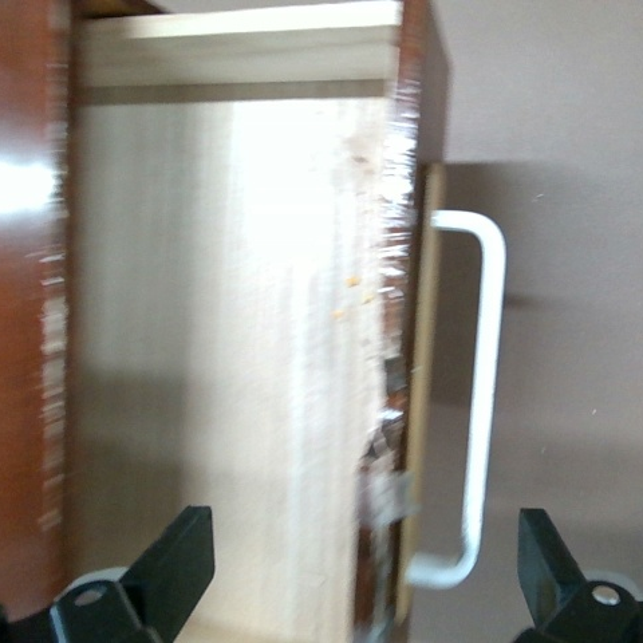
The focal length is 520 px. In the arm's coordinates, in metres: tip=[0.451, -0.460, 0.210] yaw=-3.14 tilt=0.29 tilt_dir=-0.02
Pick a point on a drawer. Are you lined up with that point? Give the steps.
Drawer: at (221, 336)
Going straight down, the gripper lands at: (403, 475)
Offset right in the picture ≈ -0.120 m
Offset up in the picture ≈ 0.048 m
Picture right, in the arm's axes = (cos(yaw), sin(yaw)) = (cos(-3.14), sin(-3.14)) = (-1.000, -0.002)
Picture up, in the arm's axes = (-sin(yaw), cos(yaw)) = (0.002, -1.000)
Move = offset right · picture right + offset up · picture up = -0.120 · (-1.000, -0.002) + 0.048 · (0.002, -1.000) = (0.120, -0.048) m
Target = tip + move = (0.451, -0.460) + (0.120, -0.048) = (0.571, -0.508) m
Distance to move = √(0.120² + (-0.048)²) = 0.129 m
Lined up (within 0.02 m)? 0.129 ≥ 0.02, so no
